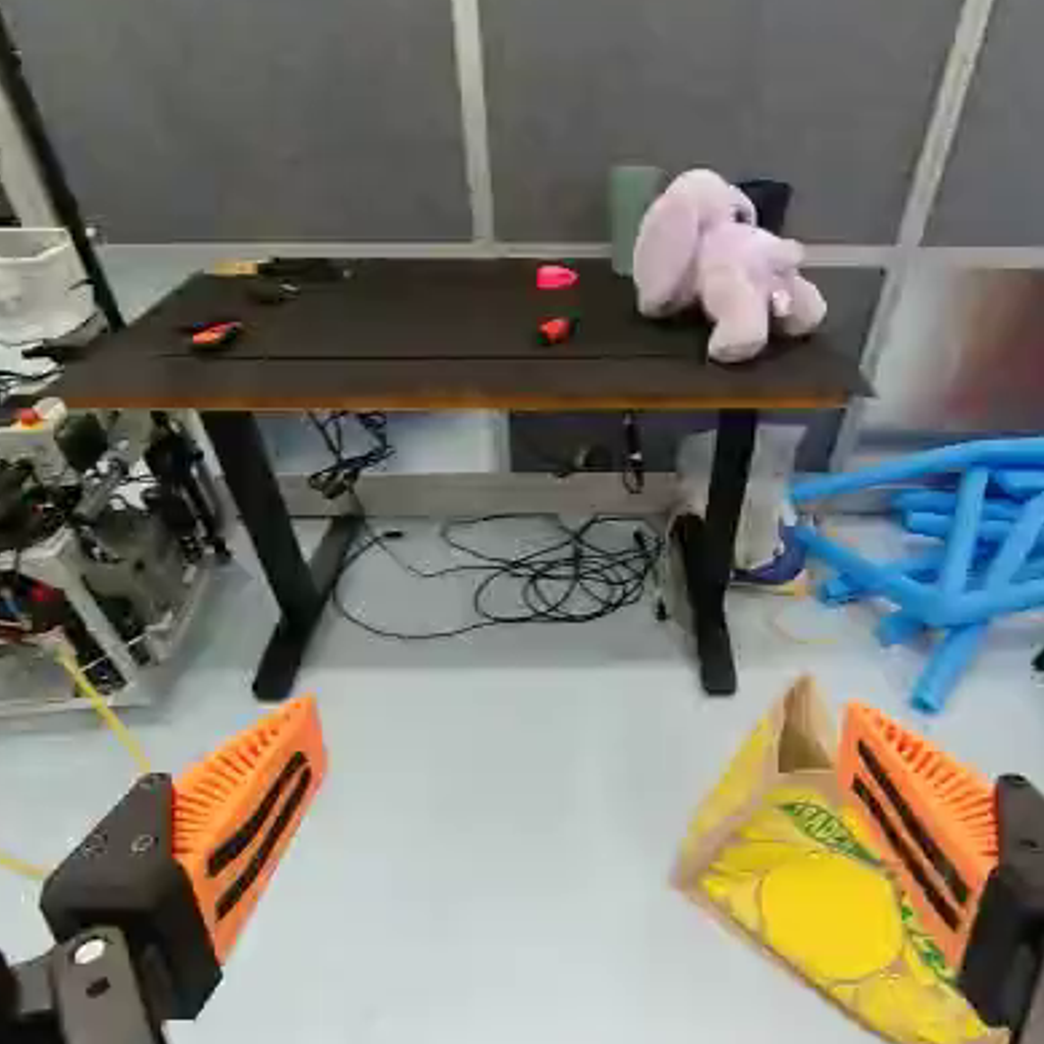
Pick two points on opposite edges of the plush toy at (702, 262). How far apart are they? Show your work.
True size ≈ 26.1 cm
Opposite edges: (647, 209), (773, 329)
Size in pixels = √((773 − 647)² + (329 − 209)²) = 174 px
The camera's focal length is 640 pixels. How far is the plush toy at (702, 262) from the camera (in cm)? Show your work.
Distance from the camera = focal length × true size ÷ size in pixels = 640 × 26.1 ÷ 174 = 96.0 cm
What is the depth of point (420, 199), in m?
1.299
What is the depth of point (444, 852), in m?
1.061
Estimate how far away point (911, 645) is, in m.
1.411
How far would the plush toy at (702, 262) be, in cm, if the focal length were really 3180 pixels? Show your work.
Distance from the camera = focal length × true size ÷ size in pixels = 3180 × 26.1 ÷ 174 = 477.0 cm
